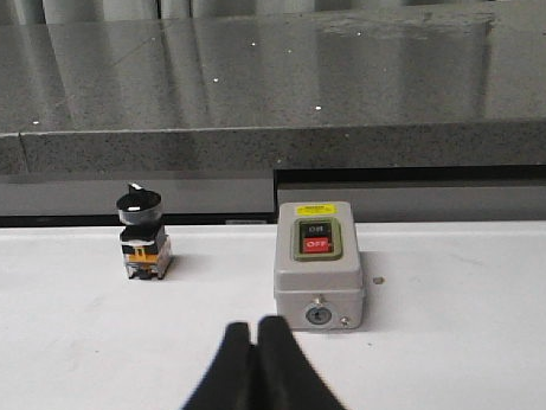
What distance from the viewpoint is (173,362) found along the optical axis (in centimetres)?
37.9

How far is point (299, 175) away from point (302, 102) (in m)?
0.076

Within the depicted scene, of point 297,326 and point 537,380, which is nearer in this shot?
point 537,380

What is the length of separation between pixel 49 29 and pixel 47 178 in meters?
0.588

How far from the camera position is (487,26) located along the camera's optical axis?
82.8 centimetres

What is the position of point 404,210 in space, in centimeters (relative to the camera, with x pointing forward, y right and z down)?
(52.9, 11.8, 0.5)

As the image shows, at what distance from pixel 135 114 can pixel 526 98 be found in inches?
13.88

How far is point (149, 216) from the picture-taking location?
440mm

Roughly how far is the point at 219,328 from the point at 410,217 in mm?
217

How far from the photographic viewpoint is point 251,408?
0.082 m

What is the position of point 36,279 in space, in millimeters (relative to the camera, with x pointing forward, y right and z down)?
(475, -195, 61)

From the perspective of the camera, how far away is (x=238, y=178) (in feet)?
1.724

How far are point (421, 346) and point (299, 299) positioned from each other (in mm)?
84

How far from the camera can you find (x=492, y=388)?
34.8cm

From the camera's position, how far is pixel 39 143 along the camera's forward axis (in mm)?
510

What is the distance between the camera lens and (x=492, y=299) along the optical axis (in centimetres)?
42.4

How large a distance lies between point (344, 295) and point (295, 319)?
0.124 ft

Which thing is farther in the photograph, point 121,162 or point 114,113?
point 114,113

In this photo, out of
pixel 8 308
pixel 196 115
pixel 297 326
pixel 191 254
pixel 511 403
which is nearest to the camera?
pixel 511 403

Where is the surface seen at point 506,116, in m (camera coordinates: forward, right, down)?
(0.484, 0.189, -0.072)

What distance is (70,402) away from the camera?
13.80 inches

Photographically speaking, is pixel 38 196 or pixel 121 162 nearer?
pixel 121 162

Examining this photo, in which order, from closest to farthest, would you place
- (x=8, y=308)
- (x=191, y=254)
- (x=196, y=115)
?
(x=8, y=308) → (x=191, y=254) → (x=196, y=115)
